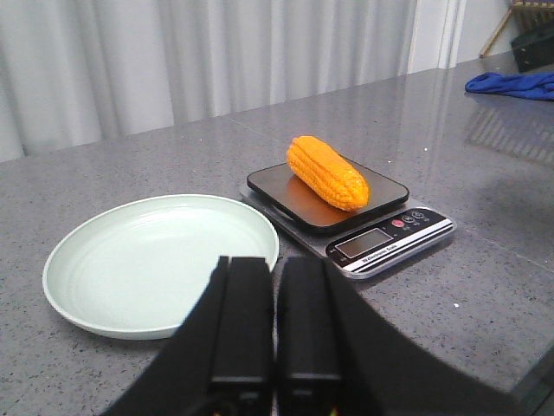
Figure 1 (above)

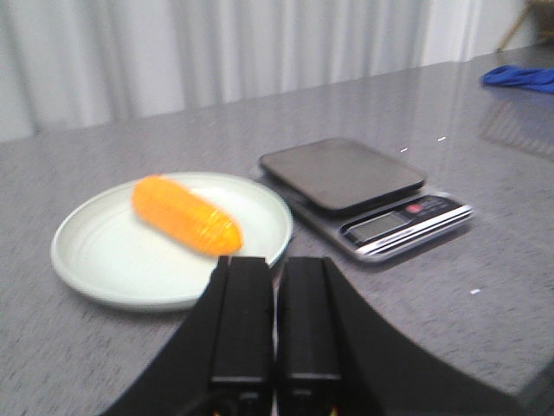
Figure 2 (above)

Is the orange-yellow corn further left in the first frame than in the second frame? No.
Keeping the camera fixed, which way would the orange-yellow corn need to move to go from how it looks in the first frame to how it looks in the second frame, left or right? Left.
